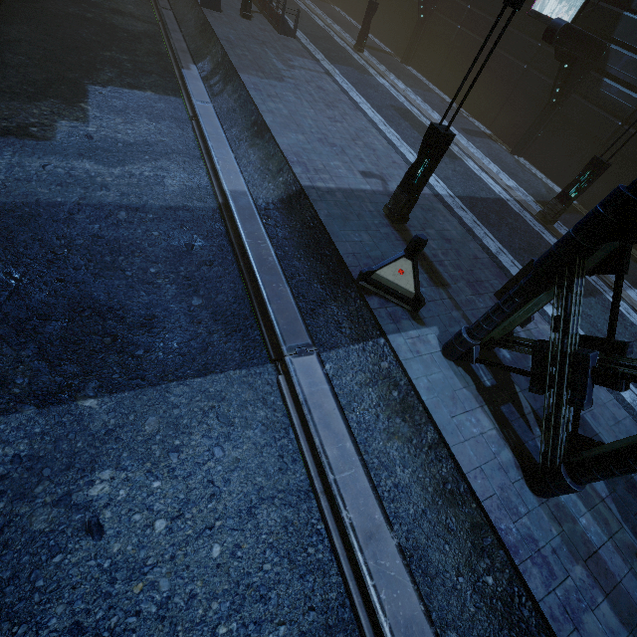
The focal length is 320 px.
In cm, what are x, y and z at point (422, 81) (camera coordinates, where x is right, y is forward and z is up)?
(702, 2150, 1602)

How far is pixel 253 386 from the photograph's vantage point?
6.04 meters

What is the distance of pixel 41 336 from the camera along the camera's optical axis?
17.9 ft

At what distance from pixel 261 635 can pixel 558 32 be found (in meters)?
19.8

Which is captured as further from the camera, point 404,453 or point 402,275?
point 402,275

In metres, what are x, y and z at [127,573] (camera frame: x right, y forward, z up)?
(-2.42, 4.04, -3.24)

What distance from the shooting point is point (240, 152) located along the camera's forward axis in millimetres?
10656

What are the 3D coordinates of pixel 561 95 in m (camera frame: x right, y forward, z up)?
(11.35, 14.86, 10.42)

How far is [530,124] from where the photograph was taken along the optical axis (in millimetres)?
16906

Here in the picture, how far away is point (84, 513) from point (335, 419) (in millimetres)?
3707

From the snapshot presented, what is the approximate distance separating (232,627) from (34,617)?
2.23m

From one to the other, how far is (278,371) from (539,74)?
67.1 feet

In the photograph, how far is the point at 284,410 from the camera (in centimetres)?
594

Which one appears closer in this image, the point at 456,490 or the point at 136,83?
the point at 456,490

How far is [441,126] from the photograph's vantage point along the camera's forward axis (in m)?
7.36

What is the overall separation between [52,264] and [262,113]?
26.8 feet

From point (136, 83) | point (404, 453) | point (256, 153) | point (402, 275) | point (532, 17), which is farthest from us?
point (532, 17)

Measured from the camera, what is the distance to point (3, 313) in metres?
5.50

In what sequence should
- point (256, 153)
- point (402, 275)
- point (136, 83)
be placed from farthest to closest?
point (136, 83) > point (256, 153) > point (402, 275)

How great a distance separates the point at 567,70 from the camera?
552 inches

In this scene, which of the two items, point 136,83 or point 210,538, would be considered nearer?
point 210,538

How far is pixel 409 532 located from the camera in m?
5.12

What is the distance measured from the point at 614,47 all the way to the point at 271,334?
19265 mm
